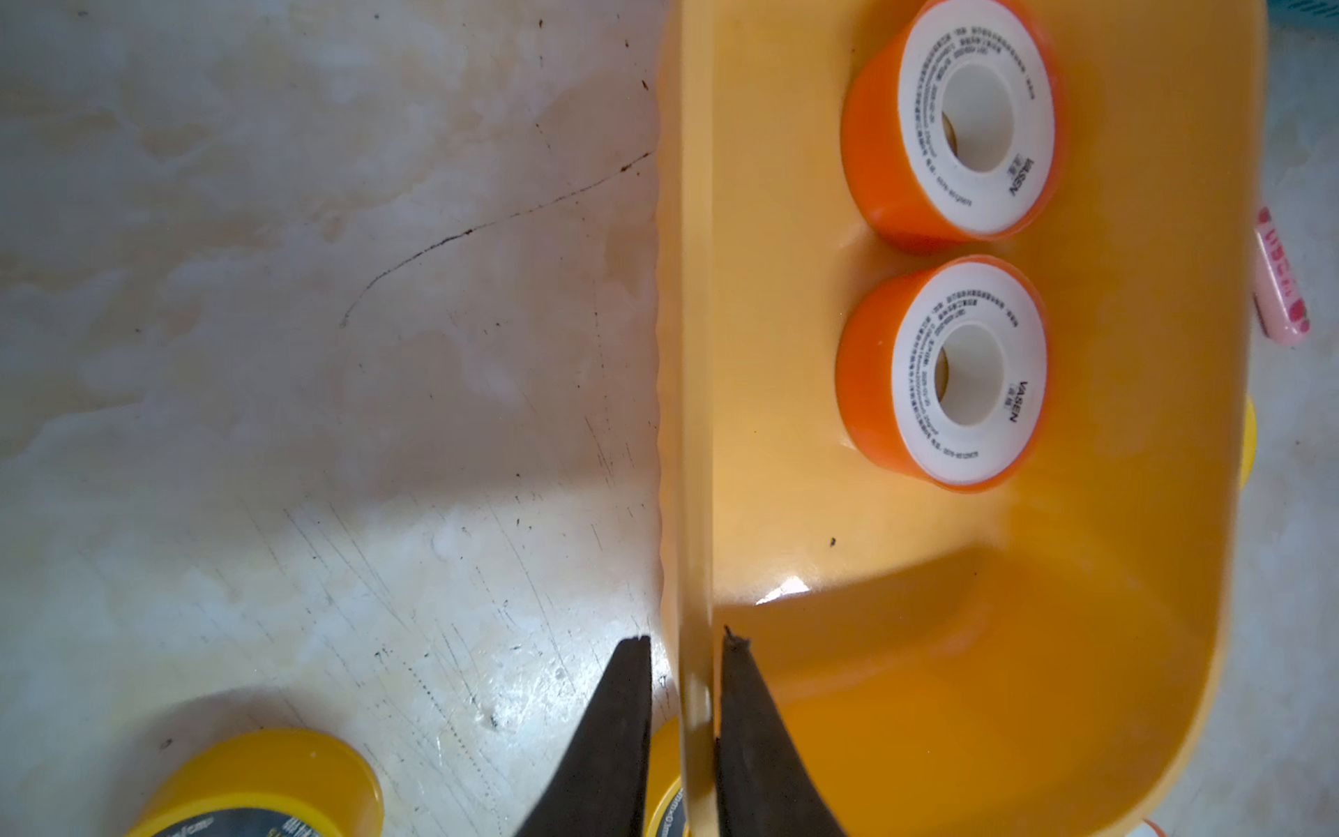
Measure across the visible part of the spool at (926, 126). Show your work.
Actual size ≈ 7.6 cm
Opposite edges: (841, 142), (1061, 102)
Size in the image = √((1061 - 841)² + (142 - 102)²) = 224 px
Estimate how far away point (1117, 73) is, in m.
0.15
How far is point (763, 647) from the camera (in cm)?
15.8
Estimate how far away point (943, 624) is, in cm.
18.0
